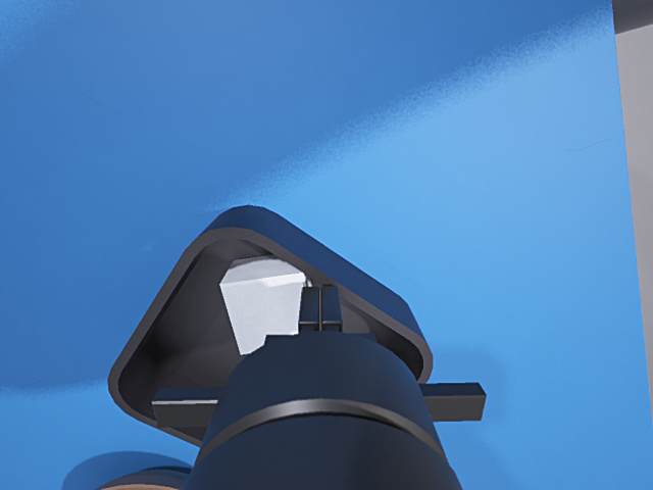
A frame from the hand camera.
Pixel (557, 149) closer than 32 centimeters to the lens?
Yes.
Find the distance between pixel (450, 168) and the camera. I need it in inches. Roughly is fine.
6 inches.
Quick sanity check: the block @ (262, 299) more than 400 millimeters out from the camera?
No.
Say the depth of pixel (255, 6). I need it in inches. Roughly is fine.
5 inches.
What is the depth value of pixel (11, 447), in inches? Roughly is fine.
9 inches.
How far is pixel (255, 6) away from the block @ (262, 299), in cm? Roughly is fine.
13 centimeters.
